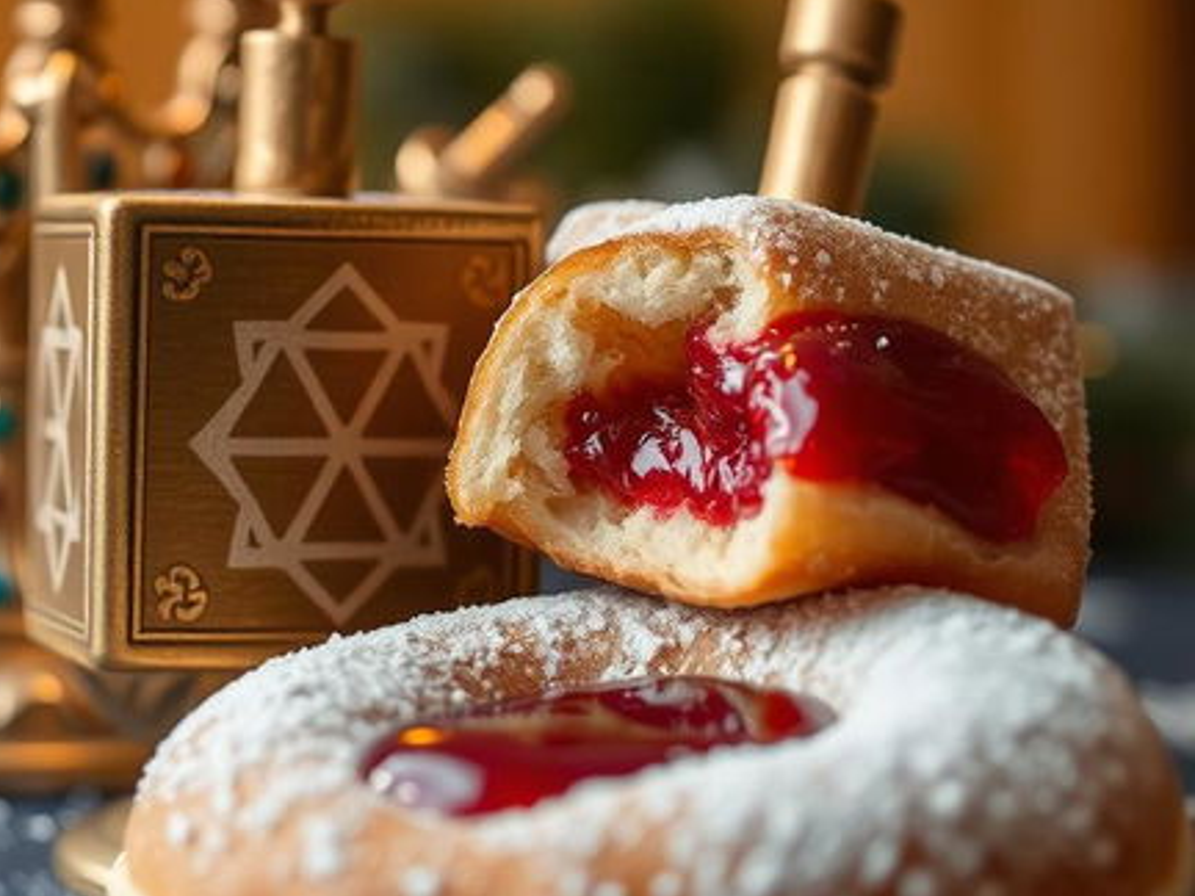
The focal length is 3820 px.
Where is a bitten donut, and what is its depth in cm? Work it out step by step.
Position in the image: (781, 413)
Endpoints: (471, 385), (1085, 446)
Size in pixels = √((1085 - 471)² + (446 - 385)²) = 617 px
Actual size ≈ 5.5 cm
Distance from the camera = focal length × actual size / size in pixels = 3820 × 5.5 / 617 = 34.1 cm
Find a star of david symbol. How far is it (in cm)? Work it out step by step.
Position in the image: (336, 443)
Endpoints: (330, 620), (344, 266)
Size in pixels = √((344 - 330)² + (620 - 266)²) = 354 px
Actual size ≈ 3.4 cm
Distance from the camera = focal length × actual size / size in pixels = 3820 × 3.4 / 354 = 36.7 cm
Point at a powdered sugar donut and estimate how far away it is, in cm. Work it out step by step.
Position in the image: (676, 872)
Endpoints: (112, 889), (1182, 831)
Size in pixels = √((1182 - 112)² + (889 - 831)²) = 1072 px
Actual size ≈ 8.4 cm
Distance from the camera = focal length × actual size / size in pixels = 3820 × 8.4 / 1072 = 29.9 cm
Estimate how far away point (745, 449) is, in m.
0.34
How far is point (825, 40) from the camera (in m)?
0.39
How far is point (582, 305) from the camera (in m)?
0.35
